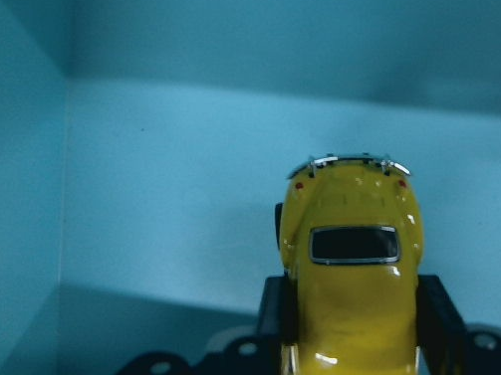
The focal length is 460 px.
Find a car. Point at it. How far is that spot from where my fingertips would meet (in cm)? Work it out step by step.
Where the fingertips would meet: pixel (351, 302), depth ≈ 16.0 cm
Car: pixel (350, 235), depth ≈ 13.3 cm
Ahead = object depth − fingertip depth = 13.3 − 16.0 = -2.7 cm
Right of the fingertips ≈ -0.2 cm
Down from the fingertips ≈ -2.9 cm
Distance = √(ahead² + right² + down²) = √((-2.7)² + (-0.2)² + (-2.9)²) = 4.0 cm
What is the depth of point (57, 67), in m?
0.20
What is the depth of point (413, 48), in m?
0.19
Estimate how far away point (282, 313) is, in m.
0.13
